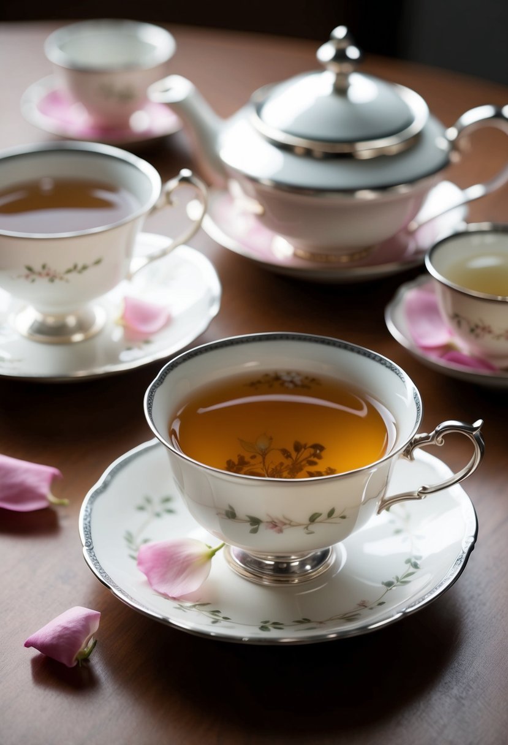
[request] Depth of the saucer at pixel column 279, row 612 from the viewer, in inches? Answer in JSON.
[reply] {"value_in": 20.2}
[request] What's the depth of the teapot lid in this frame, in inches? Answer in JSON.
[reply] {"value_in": 29.6}
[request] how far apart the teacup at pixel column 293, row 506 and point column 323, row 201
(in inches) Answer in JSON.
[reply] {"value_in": 10.1}
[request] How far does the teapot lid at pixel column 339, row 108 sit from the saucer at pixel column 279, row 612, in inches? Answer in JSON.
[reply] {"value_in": 13.2}
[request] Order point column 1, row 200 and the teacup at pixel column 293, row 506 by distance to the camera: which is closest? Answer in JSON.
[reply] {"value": "teacup at pixel column 293, row 506"}
